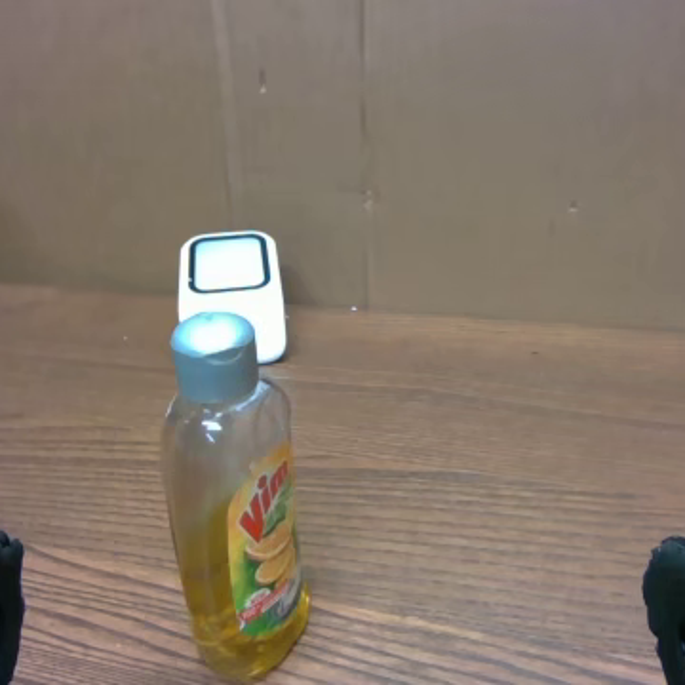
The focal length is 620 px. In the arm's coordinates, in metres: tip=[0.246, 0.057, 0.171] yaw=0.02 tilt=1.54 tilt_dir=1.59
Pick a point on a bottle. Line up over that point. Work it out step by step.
Bottle: at (229, 465)
Spot straight below the gripper: below the image
Gap right in the image ≈ -0.049 m
Gap up in the image ≈ 0.118 m
Image right, in the arm's axes = (cos(yaw), sin(yaw)) = (cos(0.02), sin(0.02)) = (1.000, 0.020)
Image up, in the arm's axes = (-sin(yaw), cos(yaw)) = (-0.020, 1.000)
Move = gap right · image right + gap up · image up = -0.049 · (1.000, 0.020) + 0.118 · (-0.020, 1.000) = (-0.051, 0.117) m
Goal = tip + move = (0.246, 0.057) + (-0.051, 0.117) = (0.195, 0.174) m
Length of the move = √((-0.051)² + 0.117²) = 0.128 m
Lined up before moving (within 0.02 m)? 0.128 ≥ 0.02, so no
